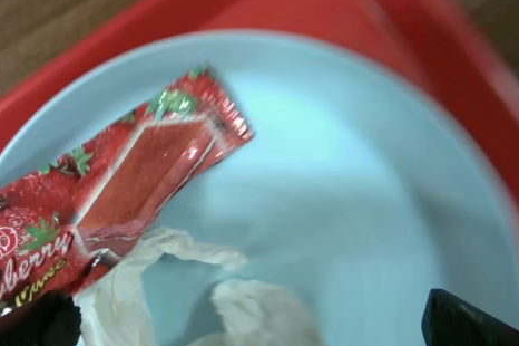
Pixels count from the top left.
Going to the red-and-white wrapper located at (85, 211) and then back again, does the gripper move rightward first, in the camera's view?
no
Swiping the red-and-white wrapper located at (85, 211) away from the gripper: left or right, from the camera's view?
left
